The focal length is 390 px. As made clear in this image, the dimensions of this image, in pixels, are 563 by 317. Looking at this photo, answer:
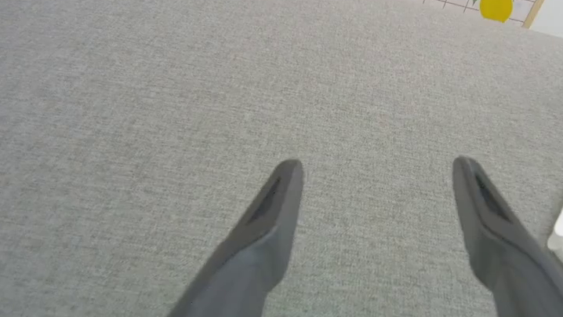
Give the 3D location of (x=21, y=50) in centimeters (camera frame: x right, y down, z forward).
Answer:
(-14.3, -6.1, 24.0)

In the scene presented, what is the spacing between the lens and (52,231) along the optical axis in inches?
6.54

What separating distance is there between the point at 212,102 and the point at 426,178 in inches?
4.75

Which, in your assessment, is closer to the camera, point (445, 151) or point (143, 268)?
point (143, 268)

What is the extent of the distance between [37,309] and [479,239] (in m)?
0.147

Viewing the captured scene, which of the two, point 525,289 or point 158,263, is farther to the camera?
point 158,263

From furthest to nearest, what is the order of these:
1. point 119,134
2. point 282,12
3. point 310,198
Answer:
point 282,12 > point 119,134 > point 310,198

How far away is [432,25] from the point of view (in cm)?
31.6

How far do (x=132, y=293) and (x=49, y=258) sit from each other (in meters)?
0.035

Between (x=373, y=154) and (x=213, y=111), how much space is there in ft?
0.284

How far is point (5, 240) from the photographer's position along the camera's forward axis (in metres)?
0.164

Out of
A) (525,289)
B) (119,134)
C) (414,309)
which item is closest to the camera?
(525,289)

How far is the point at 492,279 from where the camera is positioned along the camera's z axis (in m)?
0.074

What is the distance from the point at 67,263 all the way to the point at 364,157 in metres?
0.130

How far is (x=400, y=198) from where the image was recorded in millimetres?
178

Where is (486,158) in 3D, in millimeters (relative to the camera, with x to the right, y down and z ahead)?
(114, 0, 197)

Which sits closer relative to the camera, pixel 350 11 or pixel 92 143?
pixel 92 143

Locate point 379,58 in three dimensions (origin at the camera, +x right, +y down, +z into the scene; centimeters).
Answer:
(6.8, -7.0, 25.9)

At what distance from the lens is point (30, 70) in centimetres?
22.9

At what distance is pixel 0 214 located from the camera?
17.1 centimetres

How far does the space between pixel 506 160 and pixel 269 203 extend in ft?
0.532

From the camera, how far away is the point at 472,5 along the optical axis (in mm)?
791

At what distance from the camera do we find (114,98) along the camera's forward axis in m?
0.215
